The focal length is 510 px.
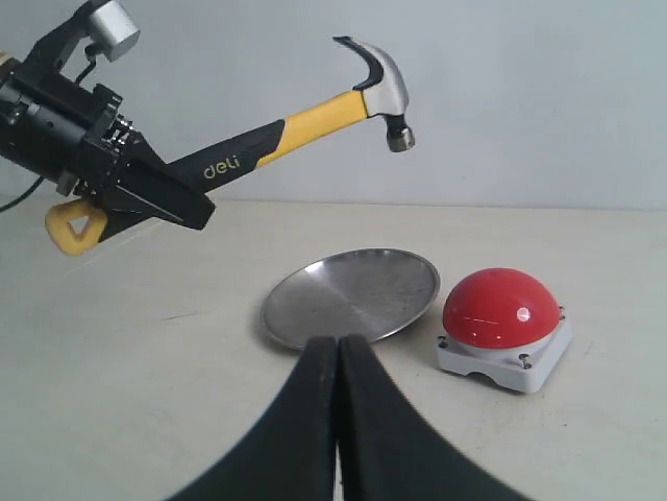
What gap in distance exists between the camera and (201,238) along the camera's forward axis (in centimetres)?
88.0

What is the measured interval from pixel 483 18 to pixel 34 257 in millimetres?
902

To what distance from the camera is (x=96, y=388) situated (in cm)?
54.8

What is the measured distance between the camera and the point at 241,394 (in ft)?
1.570

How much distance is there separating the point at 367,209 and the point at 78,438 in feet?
1.663

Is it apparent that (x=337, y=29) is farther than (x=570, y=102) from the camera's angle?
Yes

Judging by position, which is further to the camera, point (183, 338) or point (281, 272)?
point (281, 272)

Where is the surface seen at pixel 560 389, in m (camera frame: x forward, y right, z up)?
(0.391, 0.172, -0.120)

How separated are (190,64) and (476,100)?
529 mm

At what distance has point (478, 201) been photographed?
736mm

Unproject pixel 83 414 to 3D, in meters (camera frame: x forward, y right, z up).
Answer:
(0.511, -0.244, -0.181)

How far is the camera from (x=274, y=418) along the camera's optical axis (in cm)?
8.2

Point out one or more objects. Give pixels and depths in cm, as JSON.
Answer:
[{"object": "plate", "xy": [354, 292], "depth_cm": 59.0}]

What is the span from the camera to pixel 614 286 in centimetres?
49.2

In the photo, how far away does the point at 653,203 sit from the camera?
0.604m

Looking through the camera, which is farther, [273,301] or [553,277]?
[273,301]

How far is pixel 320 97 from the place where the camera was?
31.89 inches

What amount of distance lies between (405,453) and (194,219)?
0.329 m
